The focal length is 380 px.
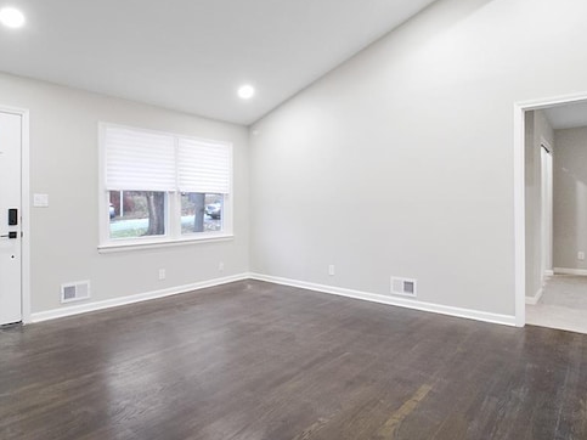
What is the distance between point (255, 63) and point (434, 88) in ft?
6.78

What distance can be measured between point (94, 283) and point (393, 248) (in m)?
3.58

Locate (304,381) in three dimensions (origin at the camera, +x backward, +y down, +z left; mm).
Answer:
(-2657, 1114, -67)

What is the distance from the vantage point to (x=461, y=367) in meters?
2.94

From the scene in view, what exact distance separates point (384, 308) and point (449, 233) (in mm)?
1112

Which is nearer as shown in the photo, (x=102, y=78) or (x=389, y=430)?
(x=389, y=430)

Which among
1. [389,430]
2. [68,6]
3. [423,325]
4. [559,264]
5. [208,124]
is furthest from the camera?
[559,264]

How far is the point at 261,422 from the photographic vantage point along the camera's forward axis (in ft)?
7.01

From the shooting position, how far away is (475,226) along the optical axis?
4138 mm

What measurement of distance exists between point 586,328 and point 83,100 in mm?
5759

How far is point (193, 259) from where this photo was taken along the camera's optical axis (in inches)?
213

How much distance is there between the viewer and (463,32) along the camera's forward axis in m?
4.14

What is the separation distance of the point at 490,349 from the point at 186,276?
3742 mm

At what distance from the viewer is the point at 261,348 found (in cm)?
323

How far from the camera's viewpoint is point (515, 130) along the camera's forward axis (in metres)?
3.88

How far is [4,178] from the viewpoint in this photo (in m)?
3.57

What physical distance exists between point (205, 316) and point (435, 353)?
2281 mm

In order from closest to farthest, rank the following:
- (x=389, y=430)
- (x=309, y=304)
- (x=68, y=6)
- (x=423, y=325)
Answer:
(x=389, y=430), (x=68, y=6), (x=423, y=325), (x=309, y=304)

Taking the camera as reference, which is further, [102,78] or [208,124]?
[208,124]

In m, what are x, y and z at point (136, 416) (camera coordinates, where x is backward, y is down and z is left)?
(-2.14, 1.13, 0.91)

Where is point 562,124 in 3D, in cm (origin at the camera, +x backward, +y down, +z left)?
(-677, -162, -451)

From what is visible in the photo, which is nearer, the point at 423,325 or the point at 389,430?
the point at 389,430

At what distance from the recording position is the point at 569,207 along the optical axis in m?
7.03
